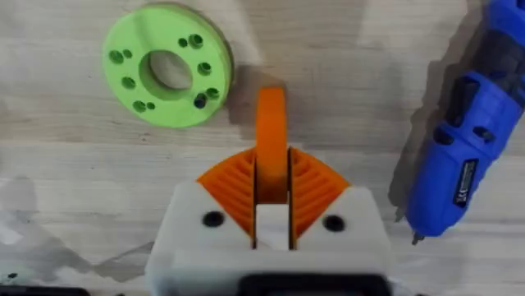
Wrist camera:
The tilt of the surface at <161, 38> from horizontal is 2 degrees.
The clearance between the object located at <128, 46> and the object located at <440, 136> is 160 mm.
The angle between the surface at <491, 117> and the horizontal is 11 degrees.
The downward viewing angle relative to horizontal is 55 degrees.
